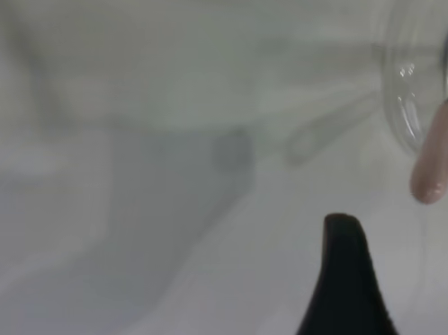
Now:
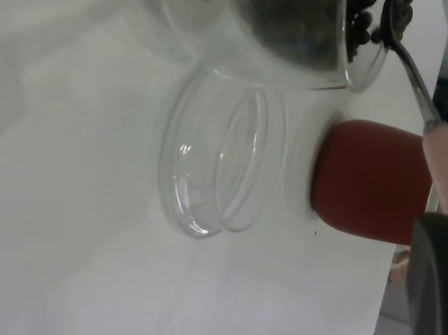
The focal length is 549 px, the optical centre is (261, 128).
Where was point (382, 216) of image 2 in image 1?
out of view
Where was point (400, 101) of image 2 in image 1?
out of view
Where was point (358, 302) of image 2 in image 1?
out of view
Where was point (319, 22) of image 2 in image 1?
out of view
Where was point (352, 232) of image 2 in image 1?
out of view
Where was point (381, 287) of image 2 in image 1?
out of view
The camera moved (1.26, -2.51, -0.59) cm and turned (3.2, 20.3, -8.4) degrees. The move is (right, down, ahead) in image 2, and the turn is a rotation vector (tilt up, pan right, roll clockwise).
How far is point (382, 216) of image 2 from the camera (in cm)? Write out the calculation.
In image 1: out of view, so can't triangulate
Depth ≈ 39.7 cm
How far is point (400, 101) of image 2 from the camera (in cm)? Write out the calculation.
In image 1: out of view, so can't triangulate
Depth ≈ 66.3 cm
